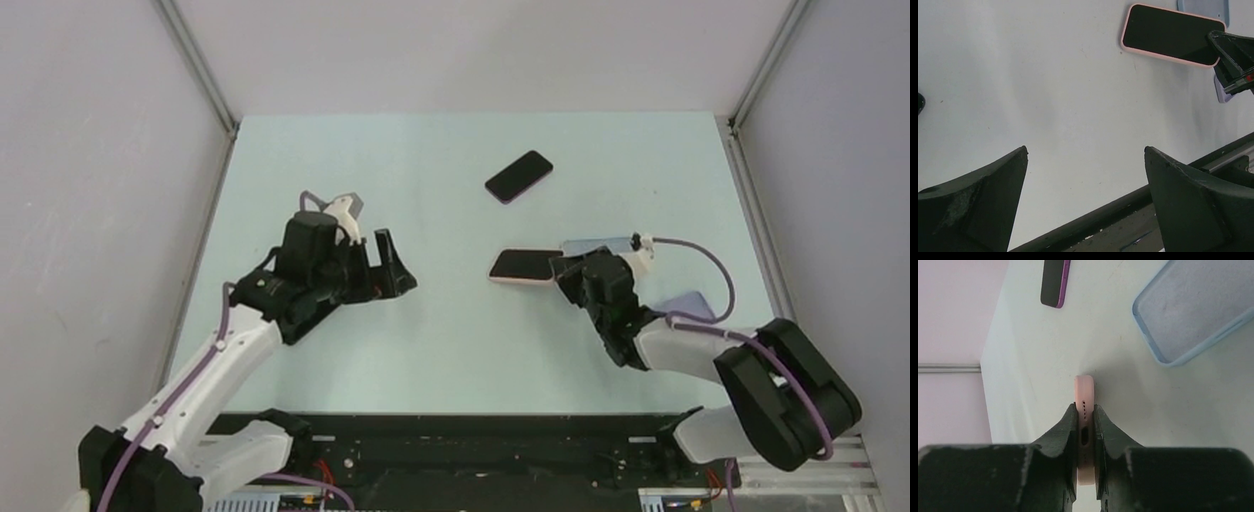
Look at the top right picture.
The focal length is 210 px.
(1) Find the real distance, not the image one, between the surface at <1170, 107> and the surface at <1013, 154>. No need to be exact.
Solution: About 35 centimeters.
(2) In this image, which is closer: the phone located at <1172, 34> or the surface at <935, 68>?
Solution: The surface at <935, 68>.
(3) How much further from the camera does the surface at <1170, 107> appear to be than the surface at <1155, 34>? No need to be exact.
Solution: About 9 centimeters.
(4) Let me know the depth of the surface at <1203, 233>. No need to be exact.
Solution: About 7 centimeters.
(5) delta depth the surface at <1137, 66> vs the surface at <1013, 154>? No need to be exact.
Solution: About 22 centimeters.
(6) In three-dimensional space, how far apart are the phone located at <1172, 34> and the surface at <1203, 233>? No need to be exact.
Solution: About 31 centimeters.
